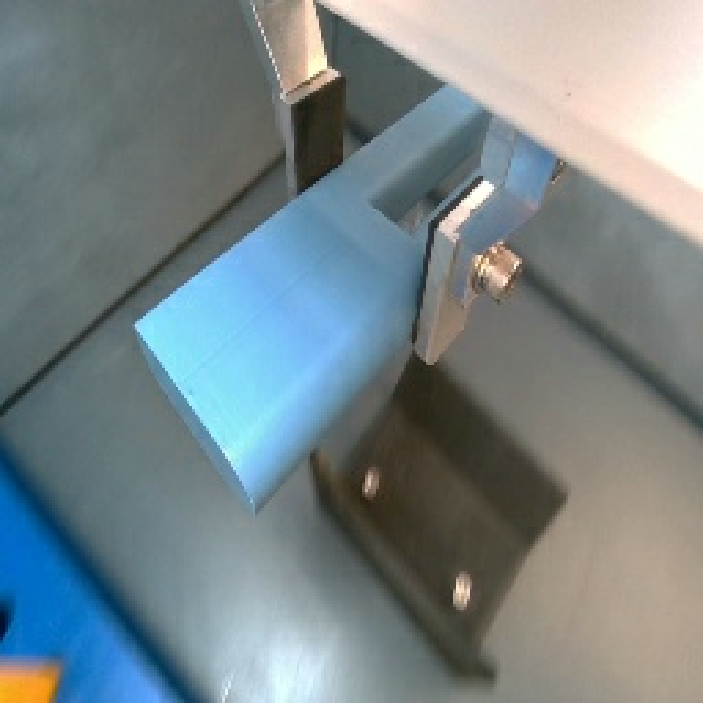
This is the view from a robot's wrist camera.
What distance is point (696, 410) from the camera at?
roughly 0.314 m
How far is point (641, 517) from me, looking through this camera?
roughly 0.293 m
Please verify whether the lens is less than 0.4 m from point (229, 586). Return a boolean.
true
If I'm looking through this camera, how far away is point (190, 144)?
roughly 0.373 m
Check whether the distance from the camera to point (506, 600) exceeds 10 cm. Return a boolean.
true
